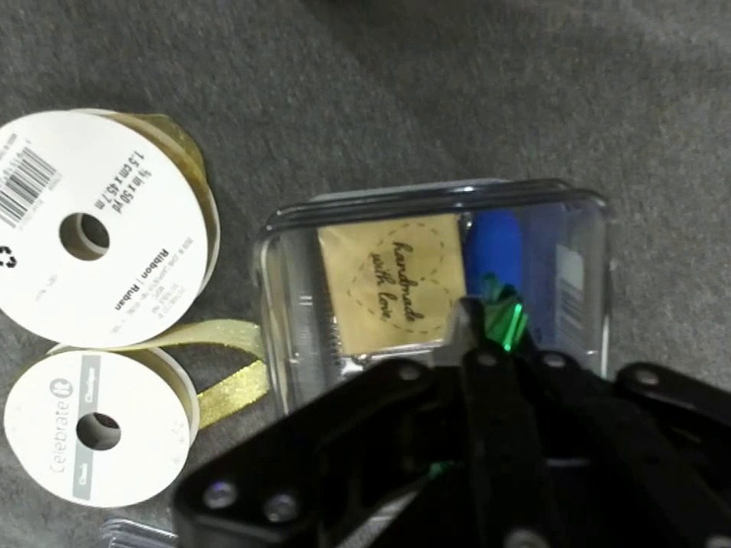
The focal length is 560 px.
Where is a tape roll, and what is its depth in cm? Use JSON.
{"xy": [75, 166], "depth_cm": 21.6}
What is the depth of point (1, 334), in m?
0.260
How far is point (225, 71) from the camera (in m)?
0.230
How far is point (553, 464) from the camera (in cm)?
9.7
